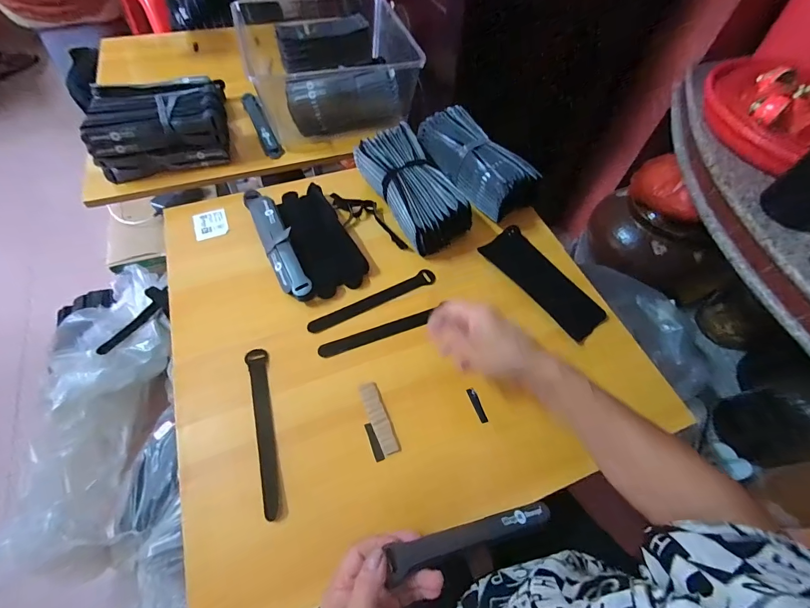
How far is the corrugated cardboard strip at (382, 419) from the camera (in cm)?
43.7
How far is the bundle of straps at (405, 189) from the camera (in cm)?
57.1
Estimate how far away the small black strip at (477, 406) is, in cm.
45.3
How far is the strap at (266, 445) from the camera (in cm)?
42.3
